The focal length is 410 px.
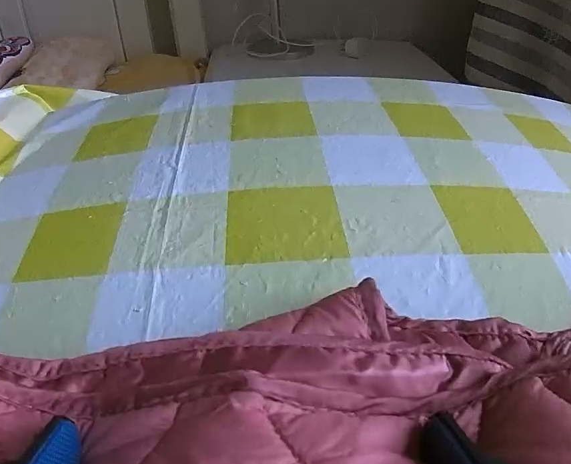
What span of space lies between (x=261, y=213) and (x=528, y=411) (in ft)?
0.473

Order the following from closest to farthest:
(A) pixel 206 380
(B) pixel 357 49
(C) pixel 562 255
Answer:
(A) pixel 206 380, (C) pixel 562 255, (B) pixel 357 49

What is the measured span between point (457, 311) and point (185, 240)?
122mm

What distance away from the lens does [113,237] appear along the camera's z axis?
18.8 cm

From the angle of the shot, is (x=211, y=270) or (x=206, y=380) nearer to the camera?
(x=206, y=380)

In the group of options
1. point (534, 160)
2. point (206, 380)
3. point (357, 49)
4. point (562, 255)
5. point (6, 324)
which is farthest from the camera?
point (357, 49)

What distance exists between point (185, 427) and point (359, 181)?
16.3 cm

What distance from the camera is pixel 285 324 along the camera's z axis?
127mm

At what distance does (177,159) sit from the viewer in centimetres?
23.7

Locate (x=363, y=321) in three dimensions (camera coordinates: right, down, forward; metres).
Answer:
(0.025, 0.027, 0.126)

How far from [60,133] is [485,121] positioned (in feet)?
1.055

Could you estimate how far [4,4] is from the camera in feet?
2.220

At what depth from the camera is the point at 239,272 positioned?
17.0 cm

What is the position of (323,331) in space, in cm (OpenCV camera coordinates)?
(1.2, 3.0, 12.3)

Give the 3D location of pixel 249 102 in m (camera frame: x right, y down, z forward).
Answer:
(-0.025, -0.096, 0.292)

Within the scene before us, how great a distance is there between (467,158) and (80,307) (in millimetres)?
232

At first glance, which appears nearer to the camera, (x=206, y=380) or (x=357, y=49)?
(x=206, y=380)

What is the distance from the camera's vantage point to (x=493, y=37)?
25.94 inches

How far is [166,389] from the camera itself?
100mm

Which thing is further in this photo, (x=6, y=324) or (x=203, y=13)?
(x=203, y=13)

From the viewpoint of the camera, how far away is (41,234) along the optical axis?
0.192 meters

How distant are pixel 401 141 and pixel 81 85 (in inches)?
25.63

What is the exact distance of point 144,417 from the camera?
0.298ft
